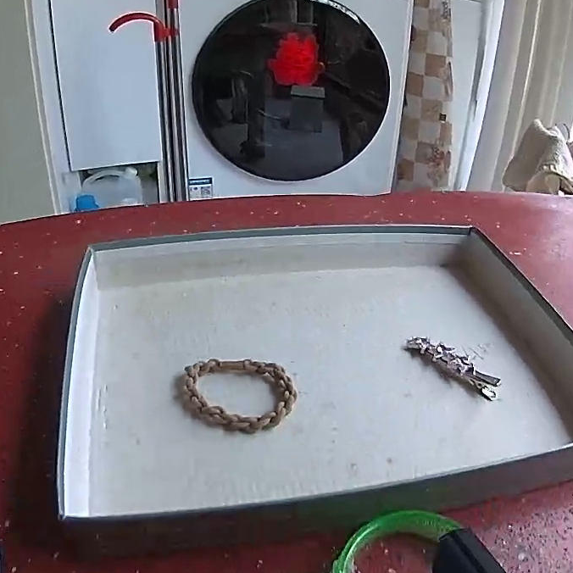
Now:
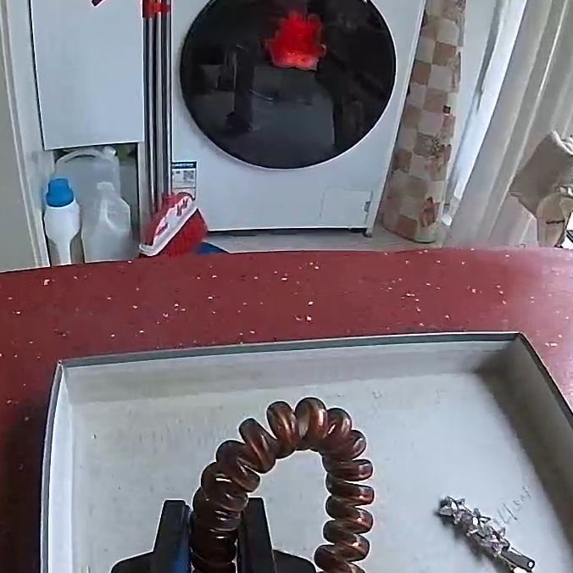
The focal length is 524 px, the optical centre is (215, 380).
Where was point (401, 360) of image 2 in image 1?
[369, 249]
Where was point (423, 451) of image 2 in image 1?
[392, 311]
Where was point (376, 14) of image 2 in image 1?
[370, 34]
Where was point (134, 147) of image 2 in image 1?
[154, 166]
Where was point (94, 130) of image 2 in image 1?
[117, 151]
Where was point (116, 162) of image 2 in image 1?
[138, 181]
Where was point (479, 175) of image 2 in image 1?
[477, 174]
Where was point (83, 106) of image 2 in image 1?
[105, 129]
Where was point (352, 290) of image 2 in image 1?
[333, 218]
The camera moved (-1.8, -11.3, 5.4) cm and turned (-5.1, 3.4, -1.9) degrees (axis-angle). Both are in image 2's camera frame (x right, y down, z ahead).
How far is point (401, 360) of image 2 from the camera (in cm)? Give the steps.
In image 1: (369, 249)
Lens distortion: too large to triangulate
Estimated depth ≈ 30.5 cm
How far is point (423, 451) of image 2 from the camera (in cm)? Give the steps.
In image 1: (392, 311)
Lens distortion: too large to triangulate
Estimated depth ≈ 28.0 cm
